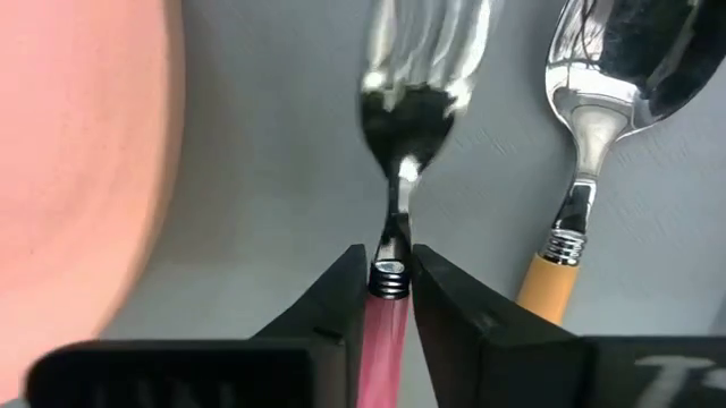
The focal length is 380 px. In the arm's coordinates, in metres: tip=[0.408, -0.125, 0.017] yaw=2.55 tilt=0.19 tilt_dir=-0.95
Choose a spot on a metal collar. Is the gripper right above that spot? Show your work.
Metal collar: pixel (387, 275)
Spot straight below the gripper: (402, 266)
Offset right in the picture ~ -0.003 m
Offset up in the picture ~ 0.001 m
Picture right, in the arm's axes = (cos(yaw), sin(yaw)) = (cos(2.55), sin(2.55)) = (-0.830, 0.558)
Picture up, in the arm's axes = (-sin(yaw), cos(yaw)) = (-0.558, -0.830)
Move = offset right * picture right + offset up * picture up = -0.003 * (-0.830, 0.558) + 0.001 * (-0.558, -0.830) = (0.002, -0.003) m
New position = tip + move = (0.408, -0.125) + (0.002, -0.003) = (0.410, -0.128) m
Length of the move = sqrt(0.002**2 + (-0.003)**2) = 0.004 m
Lined up (within 0.02 m)? 0.004 < 0.02, so yes
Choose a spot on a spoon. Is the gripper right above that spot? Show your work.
Spoon: pixel (608, 78)
Spot straight below the gripper: (402, 266)
Offset right in the picture ~ 0.056 m
Offset up in the picture ~ 0.053 m
Picture right, in the arm's axes = (cos(yaw), sin(yaw)) = (cos(2.55), sin(2.55)) = (-0.830, 0.558)
Picture up, in the arm's axes = (-sin(yaw), cos(yaw)) = (-0.558, -0.830)
Move = offset right * picture right + offset up * picture up = 0.056 * (-0.830, 0.558) + 0.053 * (-0.558, -0.830) = (-0.076, -0.013) m
New position = tip + move = (0.408, -0.125) + (-0.076, -0.013) = (0.332, -0.138) m
Length of the move = sqrt((-0.076)**2 + (-0.013)**2) = 0.077 m
Lined up (within 0.02 m)? 0.077 >= 0.02, so no
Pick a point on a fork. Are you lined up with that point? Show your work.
Fork: pixel (414, 78)
Spot straight below the gripper: (402, 266)
Offset right in the picture ~ 0.001 m
Offset up in the picture ~ 0.052 m
Picture right, in the arm's axes = (cos(yaw), sin(yaw)) = (cos(2.55), sin(2.55)) = (-0.830, 0.558)
Picture up, in the arm's axes = (-sin(yaw), cos(yaw)) = (-0.558, -0.830)
Move = offset right * picture right + offset up * picture up = 0.001 * (-0.830, 0.558) + 0.052 * (-0.558, -0.830) = (-0.030, -0.043) m
New position = tip + move = (0.408, -0.125) + (-0.030, -0.043) = (0.378, -0.168) m
Length of the move = sqrt((-0.030)**2 + (-0.043)**2) = 0.052 m
Lined up (within 0.02 m)? 0.052 >= 0.02, so no
